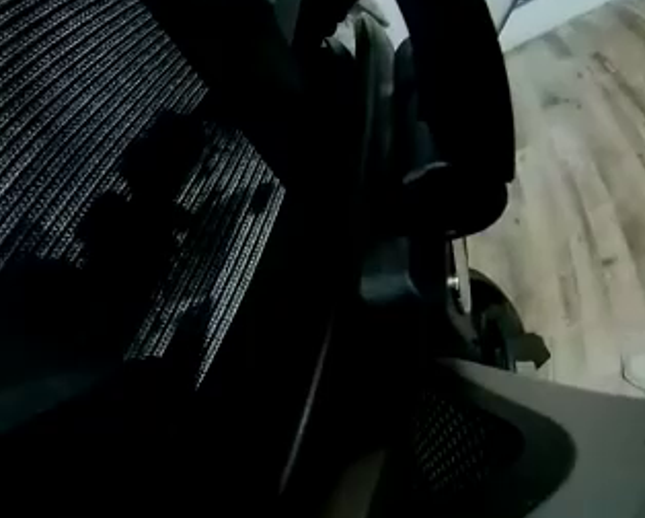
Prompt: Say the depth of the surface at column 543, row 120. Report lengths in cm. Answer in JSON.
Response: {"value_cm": 118.3}

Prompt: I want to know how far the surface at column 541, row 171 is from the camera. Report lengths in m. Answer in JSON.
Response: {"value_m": 1.105}

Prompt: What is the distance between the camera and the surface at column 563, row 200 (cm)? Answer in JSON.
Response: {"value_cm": 99.3}

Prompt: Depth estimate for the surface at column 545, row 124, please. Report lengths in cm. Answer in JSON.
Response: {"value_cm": 117.0}

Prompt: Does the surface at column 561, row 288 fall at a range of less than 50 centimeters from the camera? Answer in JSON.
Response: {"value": false}

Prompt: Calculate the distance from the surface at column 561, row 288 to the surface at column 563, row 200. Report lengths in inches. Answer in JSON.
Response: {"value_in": 13.6}

